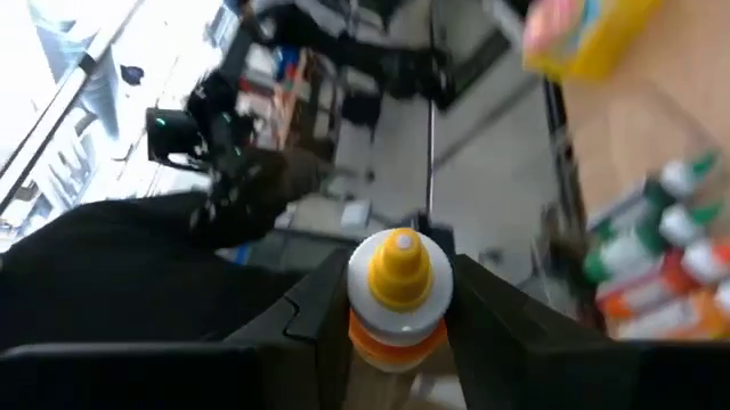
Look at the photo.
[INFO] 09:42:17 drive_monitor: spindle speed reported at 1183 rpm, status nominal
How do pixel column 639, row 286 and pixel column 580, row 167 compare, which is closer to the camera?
pixel column 639, row 286
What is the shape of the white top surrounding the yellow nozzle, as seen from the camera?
The white top appears round.
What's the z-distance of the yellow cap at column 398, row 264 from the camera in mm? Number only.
81
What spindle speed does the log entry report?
1183 rpm
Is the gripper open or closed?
The gripper is closed around an object.
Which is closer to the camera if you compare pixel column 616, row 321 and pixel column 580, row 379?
pixel column 580, row 379
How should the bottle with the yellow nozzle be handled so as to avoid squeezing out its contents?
Grip it gently and keep it upright.
